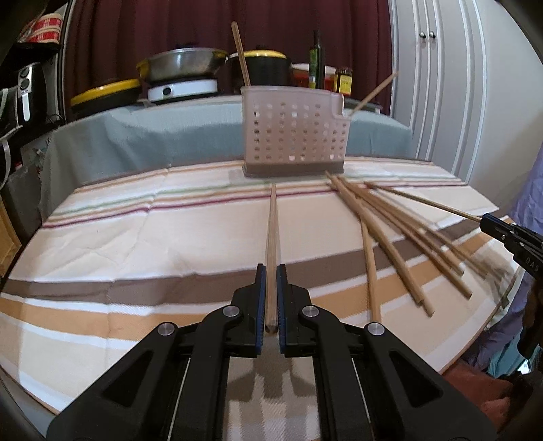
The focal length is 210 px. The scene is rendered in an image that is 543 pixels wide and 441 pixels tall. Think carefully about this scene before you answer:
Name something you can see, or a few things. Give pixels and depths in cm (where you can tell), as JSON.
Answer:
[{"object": "chopstick", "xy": [272, 231]}, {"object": "side pocket", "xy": [338, 135], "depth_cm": 33.1}]

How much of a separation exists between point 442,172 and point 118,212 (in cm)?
78.5

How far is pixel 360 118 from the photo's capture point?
566mm

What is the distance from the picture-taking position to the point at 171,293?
0.149 metres

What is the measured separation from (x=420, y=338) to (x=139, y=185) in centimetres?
44.3

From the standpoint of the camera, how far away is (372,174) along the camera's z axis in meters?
0.383

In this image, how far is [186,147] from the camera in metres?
0.498

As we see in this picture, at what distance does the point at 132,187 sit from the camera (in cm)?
31.8

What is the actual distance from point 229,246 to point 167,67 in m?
0.601

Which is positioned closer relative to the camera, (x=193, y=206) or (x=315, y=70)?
(x=193, y=206)

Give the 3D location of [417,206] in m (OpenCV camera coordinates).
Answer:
(0.235, -0.021, 0.279)

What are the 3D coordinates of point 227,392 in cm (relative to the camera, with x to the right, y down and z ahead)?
(-2.6, 10.3, 9.1)

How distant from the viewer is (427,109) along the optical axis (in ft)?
2.402

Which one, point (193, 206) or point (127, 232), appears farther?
point (193, 206)

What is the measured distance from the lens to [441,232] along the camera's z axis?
22.2 centimetres

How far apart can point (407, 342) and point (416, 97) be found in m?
1.206

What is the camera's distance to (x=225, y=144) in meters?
0.523
